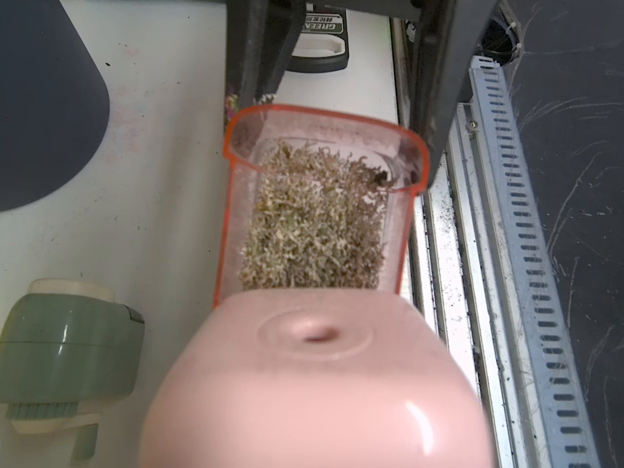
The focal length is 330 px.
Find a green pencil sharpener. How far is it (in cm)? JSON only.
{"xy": [66, 358], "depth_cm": 18.8}
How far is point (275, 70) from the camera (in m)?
0.12
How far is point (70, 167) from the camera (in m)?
0.30
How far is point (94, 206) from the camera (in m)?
0.30
